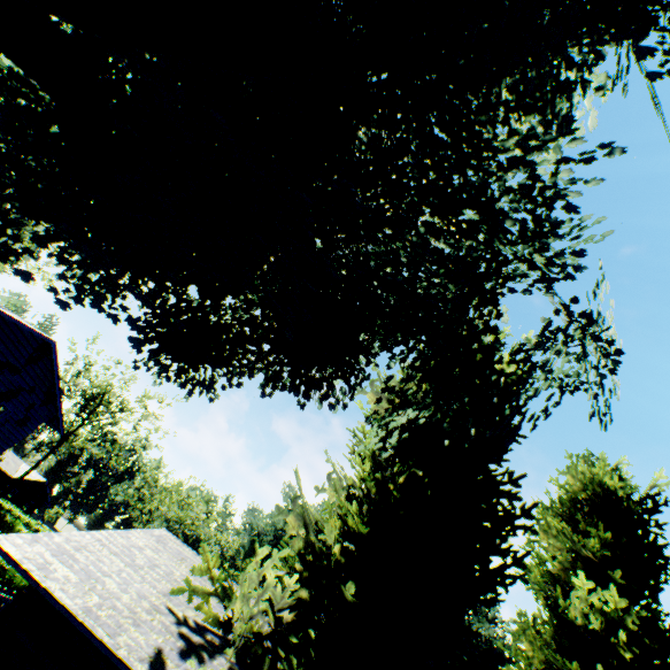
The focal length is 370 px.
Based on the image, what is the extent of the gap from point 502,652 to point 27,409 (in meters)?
87.7

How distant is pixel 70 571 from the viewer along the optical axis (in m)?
7.77

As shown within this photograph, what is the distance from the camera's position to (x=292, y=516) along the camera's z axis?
1142 cm

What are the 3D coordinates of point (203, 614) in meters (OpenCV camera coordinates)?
(-3.19, 6.85, 9.34)

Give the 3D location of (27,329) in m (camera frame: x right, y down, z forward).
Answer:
(-14.77, -0.32, 18.26)

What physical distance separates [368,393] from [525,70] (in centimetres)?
1157

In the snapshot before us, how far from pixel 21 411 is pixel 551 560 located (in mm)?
30718

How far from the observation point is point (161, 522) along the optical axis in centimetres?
7608

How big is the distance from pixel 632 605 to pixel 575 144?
21.3 metres

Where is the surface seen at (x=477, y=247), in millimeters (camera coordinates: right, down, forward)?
(3993, -2447, 10030)

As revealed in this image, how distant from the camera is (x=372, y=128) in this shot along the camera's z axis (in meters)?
16.0

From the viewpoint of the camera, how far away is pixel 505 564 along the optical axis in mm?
10734

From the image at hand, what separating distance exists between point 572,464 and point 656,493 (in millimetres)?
4708

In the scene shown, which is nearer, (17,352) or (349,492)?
(349,492)

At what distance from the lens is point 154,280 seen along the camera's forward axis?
8.70 m

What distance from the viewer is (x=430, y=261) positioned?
35.6ft

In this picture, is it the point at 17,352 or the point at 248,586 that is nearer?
the point at 248,586

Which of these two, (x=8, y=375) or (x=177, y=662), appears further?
(x=8, y=375)

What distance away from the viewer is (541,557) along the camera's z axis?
2199 centimetres

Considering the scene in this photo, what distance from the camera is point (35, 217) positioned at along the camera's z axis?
6835 mm

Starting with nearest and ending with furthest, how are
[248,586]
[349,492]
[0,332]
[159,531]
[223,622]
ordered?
[248,586], [223,622], [349,492], [159,531], [0,332]

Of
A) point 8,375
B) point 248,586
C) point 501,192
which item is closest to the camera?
point 248,586

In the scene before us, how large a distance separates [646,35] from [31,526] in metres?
76.0
